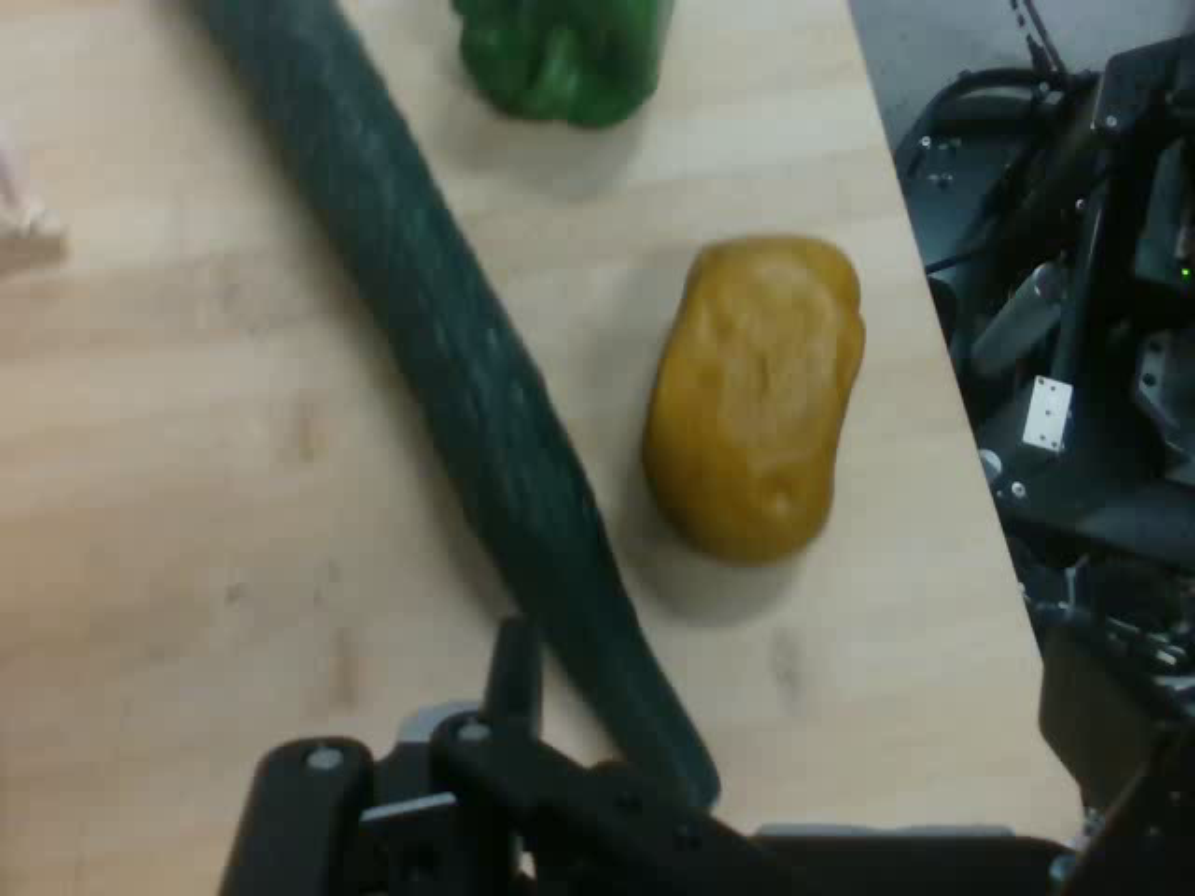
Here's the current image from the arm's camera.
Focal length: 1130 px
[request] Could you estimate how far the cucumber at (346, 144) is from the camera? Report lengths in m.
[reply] roughly 0.321 meters
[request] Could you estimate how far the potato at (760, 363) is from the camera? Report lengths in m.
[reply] roughly 0.295 meters
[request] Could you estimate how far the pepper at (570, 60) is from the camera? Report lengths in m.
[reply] roughly 0.338 meters
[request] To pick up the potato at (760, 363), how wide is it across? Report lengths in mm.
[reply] roughly 50 millimeters
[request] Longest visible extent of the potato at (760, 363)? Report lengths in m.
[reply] roughly 0.089 meters
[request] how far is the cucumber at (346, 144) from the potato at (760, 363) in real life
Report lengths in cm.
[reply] roughly 13.3 centimeters
